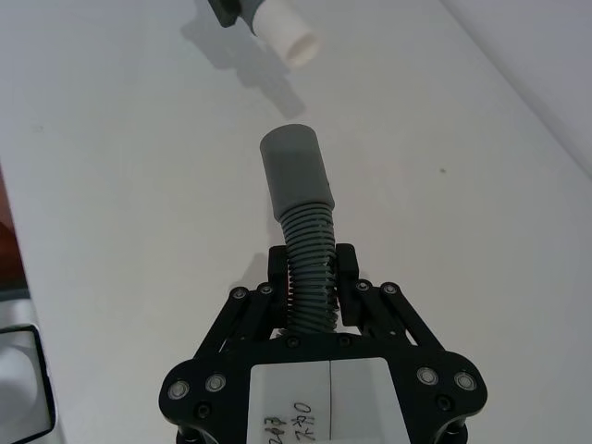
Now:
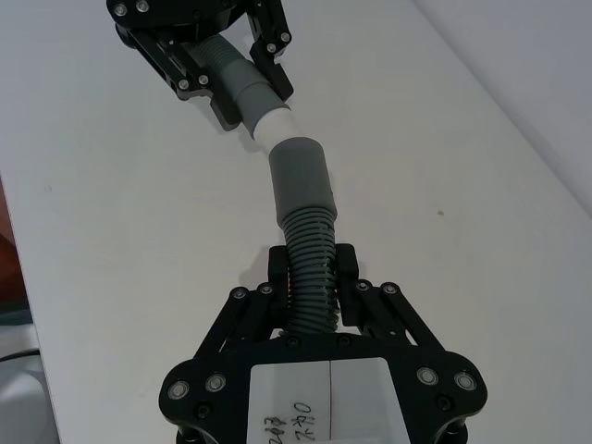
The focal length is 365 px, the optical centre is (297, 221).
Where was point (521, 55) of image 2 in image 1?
[525, 29]
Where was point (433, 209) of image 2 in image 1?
[440, 171]
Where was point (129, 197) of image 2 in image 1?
[138, 151]
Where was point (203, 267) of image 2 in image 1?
[211, 219]
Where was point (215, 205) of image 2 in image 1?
[224, 161]
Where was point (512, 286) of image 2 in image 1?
[519, 245]
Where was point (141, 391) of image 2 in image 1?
[149, 334]
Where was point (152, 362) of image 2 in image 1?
[160, 306]
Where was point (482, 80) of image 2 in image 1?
[487, 53]
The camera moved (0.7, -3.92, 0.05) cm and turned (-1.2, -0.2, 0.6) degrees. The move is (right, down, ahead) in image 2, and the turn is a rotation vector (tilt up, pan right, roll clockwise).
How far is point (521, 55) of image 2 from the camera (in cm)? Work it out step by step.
Match in image 1: (525, 29)
Lens distortion: small
Corrected for the turn = (525, 29) rotated by (1.2, 0.2, -0.6) degrees = (527, 16)
Disparity in y = 16 - 55 = -39 px
Pixels from centre = 16 - 221 = -205 px
Depth = (focal length × move down - pixels from centre × move ahead) / disparity = (365 × (-3.92) - (-205) × 0.05) / (-39) = (-1430.8 - (-10.25)) / (-39) = -1420.55 / (-39) = 36.4 cm
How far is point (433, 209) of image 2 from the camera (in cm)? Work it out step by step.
Match in image 1: (440, 171)
Lens distortion: small
Corrected for the turn = (440, 171) rotated by (1.2, 0.2, -0.6) degrees = (441, 162)
Disparity in y = 162 - 209 = -47 px
Pixels from centre = 162 - 221 = -59 px
Depth = (focal length × move down - pixels from centre × move ahead) / disparity = (365 × (-3.92) - (-59) × 0.05) / (-47) = (-1430.8 - (-2.95)) / (-47) = -1427.85 / (-47) = 30.4 cm
